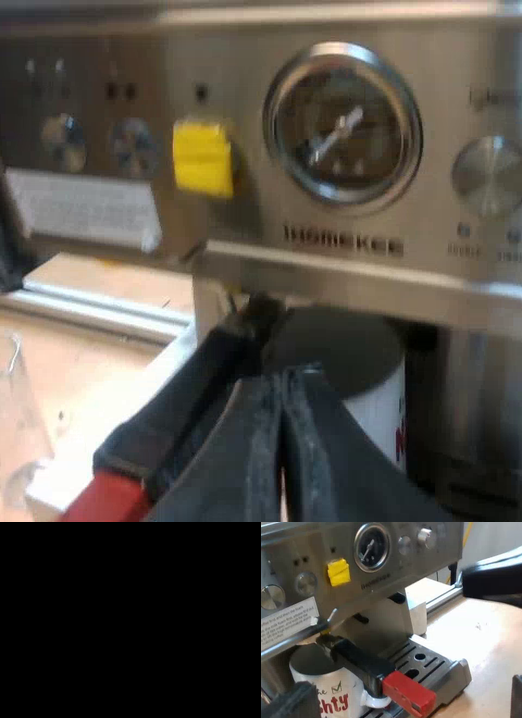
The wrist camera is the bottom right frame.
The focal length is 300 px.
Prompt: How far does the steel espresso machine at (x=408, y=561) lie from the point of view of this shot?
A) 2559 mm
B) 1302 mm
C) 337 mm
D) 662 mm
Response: C) 337 mm

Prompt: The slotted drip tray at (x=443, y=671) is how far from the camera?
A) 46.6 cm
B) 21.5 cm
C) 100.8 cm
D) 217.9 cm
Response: A) 46.6 cm

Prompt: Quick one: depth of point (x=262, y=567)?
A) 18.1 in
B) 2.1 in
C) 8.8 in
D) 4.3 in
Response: C) 8.8 in

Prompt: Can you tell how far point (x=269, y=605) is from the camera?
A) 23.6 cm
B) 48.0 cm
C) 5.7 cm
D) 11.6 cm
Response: A) 23.6 cm

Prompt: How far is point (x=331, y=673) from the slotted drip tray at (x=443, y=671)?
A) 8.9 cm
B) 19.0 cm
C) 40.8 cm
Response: B) 19.0 cm

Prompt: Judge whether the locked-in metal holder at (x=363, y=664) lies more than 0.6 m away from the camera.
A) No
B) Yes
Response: A) No

